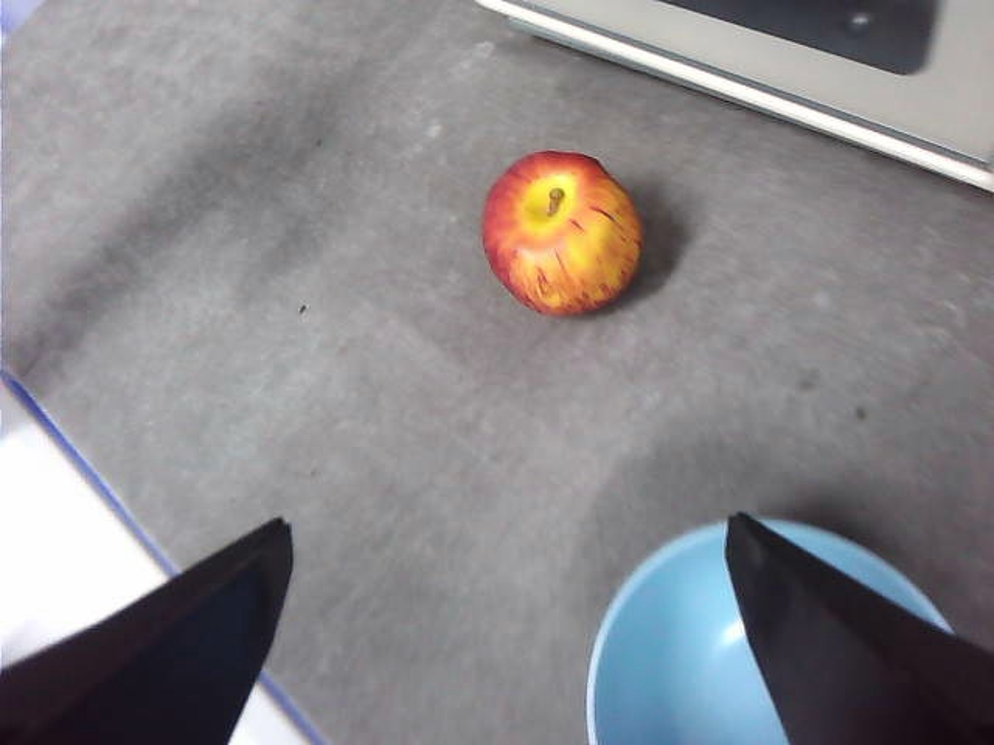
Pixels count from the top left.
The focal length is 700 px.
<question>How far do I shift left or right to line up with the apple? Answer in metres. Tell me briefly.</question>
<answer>0.023 m to the right, approximately.</answer>
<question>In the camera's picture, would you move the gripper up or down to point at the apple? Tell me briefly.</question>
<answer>Go up.</answer>
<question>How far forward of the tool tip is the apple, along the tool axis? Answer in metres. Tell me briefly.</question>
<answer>Around 0.206 m to go.</answer>
